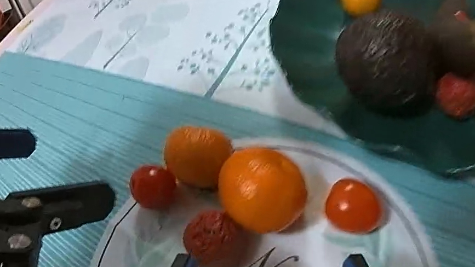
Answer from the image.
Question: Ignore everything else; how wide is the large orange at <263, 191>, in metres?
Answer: 0.042 m

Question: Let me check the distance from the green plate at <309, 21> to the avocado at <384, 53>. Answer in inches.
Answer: 4.1 in

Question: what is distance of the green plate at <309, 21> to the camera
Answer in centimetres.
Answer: 24.5 cm

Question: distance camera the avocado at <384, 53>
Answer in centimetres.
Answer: 16.4 cm

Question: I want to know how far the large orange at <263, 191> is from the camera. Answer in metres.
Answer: 0.153 m

